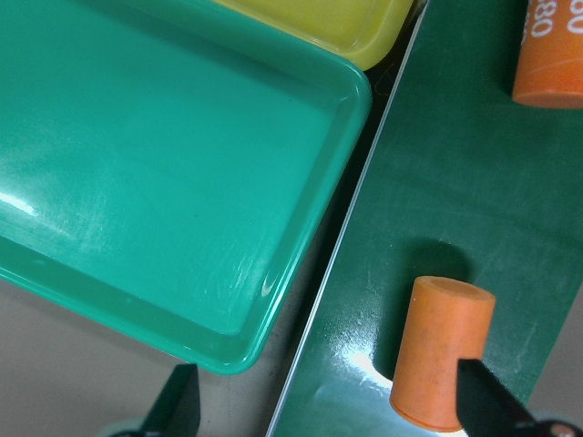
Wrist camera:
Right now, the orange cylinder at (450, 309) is 11 centimeters from the gripper tips.
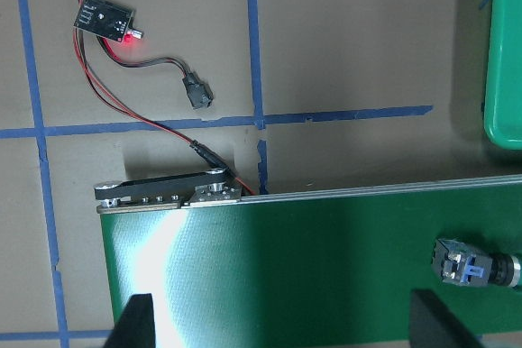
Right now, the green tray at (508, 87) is 41 centimeters from the gripper tips.
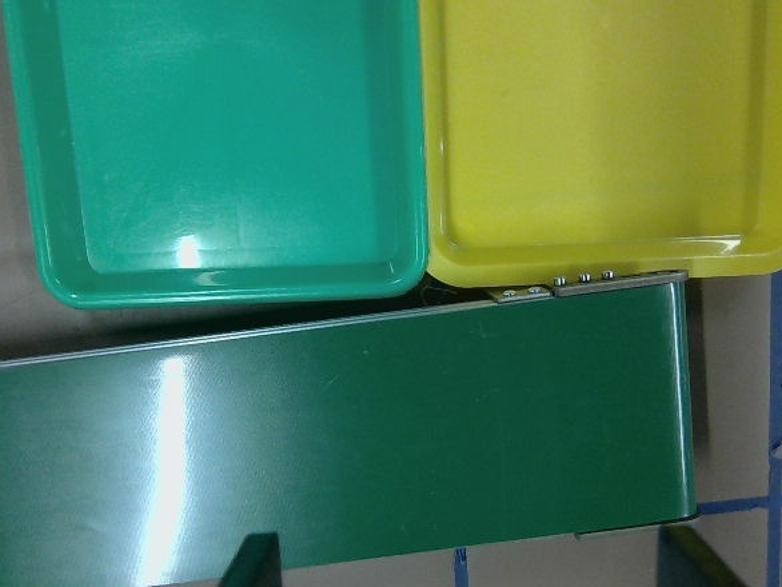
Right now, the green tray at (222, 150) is 33 centimeters from the gripper tips.
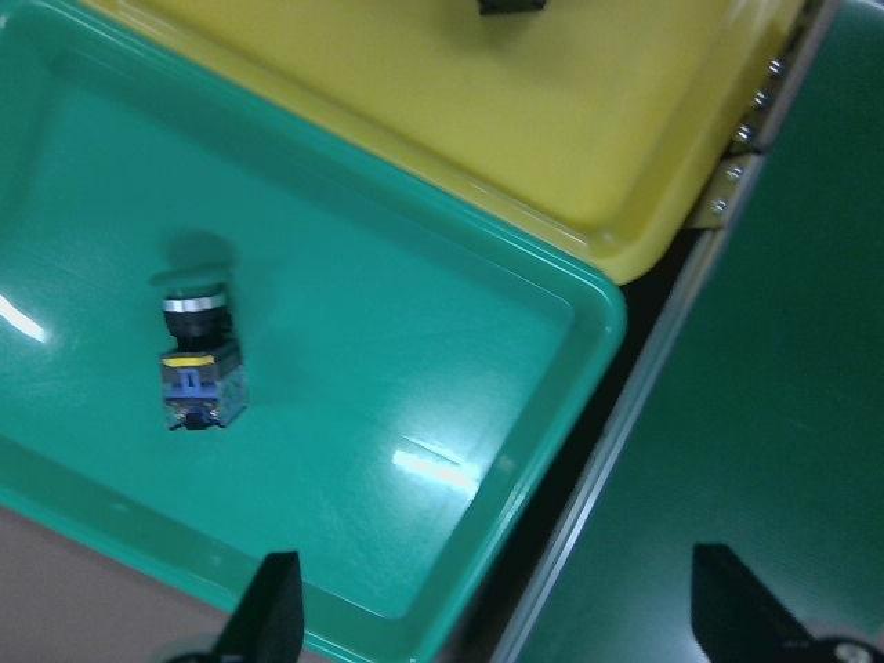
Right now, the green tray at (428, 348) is 19 centimeters from the gripper tips.
